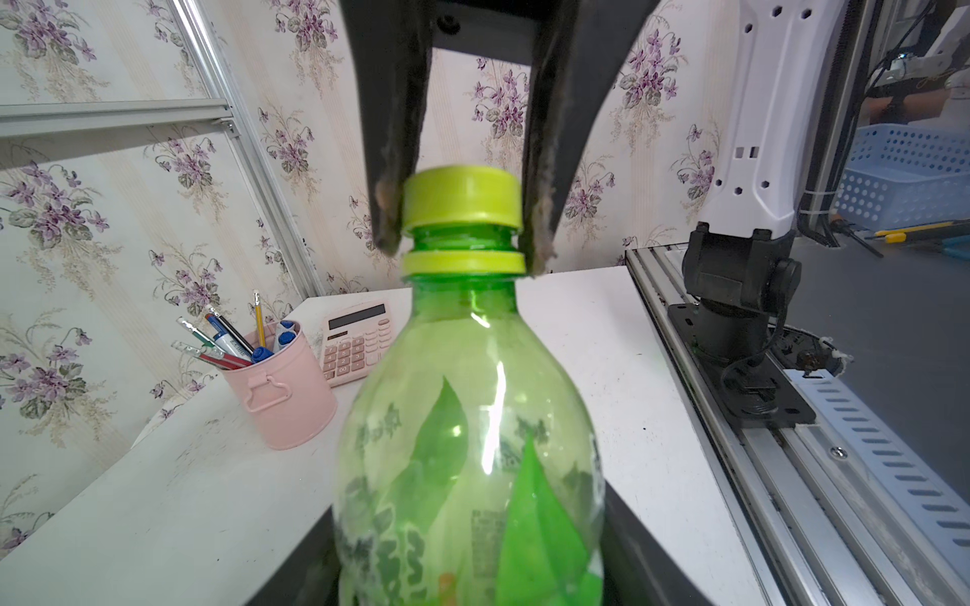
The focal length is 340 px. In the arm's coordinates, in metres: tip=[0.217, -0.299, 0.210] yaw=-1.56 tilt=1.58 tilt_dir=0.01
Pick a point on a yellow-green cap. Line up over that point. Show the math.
Yellow-green cap: at (462, 200)
Going straight down, the gripper lands at: (479, 491)
Offset right in the image ≈ 0.011 m, after correcting for the viewing angle (in raw pixels, the point is left of the landing spot)
Offset up in the image ≈ 0.010 m
Image right, in the arm's axes = (cos(yaw), sin(yaw)) = (cos(-1.56), sin(-1.56)) = (0.011, -1.000)
Image up, in the arm's axes = (-sin(yaw), cos(yaw)) = (1.000, 0.011)
Move = offset right * image right + offset up * image up = 0.011 * (0.011, -1.000) + 0.010 * (1.000, 0.011) = (0.010, -0.011) m
Goal = tip + move = (0.217, -0.299) + (0.010, -0.011) = (0.227, -0.310) m
Length of the move = sqrt(0.010^2 + (-0.011)^2) = 0.015 m
Already lined up (within 0.02 m)? 0.015 < 0.02, so yes
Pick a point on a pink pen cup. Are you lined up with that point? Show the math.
Pink pen cup: at (282, 388)
Going straight down, the gripper lands at: (479, 491)
Offset right in the image ≈ -0.244 m
Offset up in the image ≈ 0.234 m
Image right, in the arm's axes = (cos(yaw), sin(yaw)) = (cos(-1.56), sin(-1.56)) = (0.011, -1.000)
Image up, in the arm's axes = (-sin(yaw), cos(yaw)) = (1.000, 0.011)
Move = offset right * image right + offset up * image up = -0.244 * (0.011, -1.000) + 0.234 * (1.000, 0.011) = (0.231, 0.247) m
Goal = tip + move = (0.217, -0.299) + (0.231, 0.247) = (0.448, -0.052) m
Length of the move = sqrt(0.231^2 + 0.247^2) = 0.338 m
Lined up (within 0.02 m)? 0.338 >= 0.02, so no
